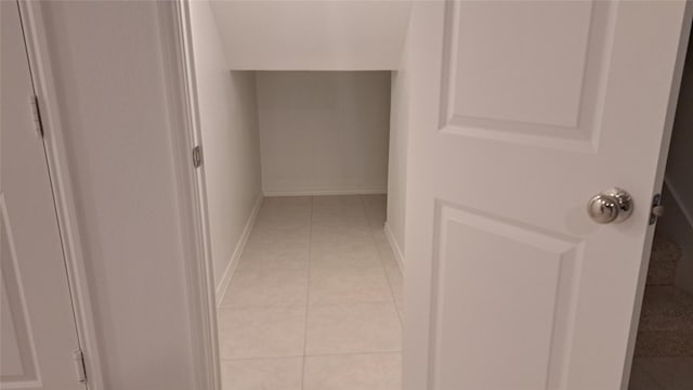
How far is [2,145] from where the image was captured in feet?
4.49

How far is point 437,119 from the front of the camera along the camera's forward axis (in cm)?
132

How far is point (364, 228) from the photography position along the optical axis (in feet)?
11.8

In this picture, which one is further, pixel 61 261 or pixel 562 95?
pixel 61 261

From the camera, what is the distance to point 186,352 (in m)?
1.59

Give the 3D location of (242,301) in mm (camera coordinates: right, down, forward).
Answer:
(-521, 532, 2600)

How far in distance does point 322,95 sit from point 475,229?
3.01 metres

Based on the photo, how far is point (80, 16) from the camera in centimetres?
129

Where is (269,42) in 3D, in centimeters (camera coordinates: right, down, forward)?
(-43, -84, 287)

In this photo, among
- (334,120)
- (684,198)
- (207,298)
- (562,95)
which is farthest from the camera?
(334,120)

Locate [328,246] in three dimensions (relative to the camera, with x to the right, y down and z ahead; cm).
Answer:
(-11, 32, 329)

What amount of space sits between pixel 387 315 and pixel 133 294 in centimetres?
127

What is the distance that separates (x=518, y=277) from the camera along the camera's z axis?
1.23 meters

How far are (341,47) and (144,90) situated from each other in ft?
5.66

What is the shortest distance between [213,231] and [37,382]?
1.02 metres

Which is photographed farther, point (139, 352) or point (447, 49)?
point (139, 352)

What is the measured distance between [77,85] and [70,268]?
1.69 feet

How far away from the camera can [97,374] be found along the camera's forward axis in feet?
5.19

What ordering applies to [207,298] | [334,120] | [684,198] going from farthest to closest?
[334,120] → [684,198] → [207,298]

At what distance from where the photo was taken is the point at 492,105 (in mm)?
1196

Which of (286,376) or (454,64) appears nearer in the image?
(454,64)

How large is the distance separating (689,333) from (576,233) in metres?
0.98

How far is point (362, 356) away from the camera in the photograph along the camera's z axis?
2129 millimetres
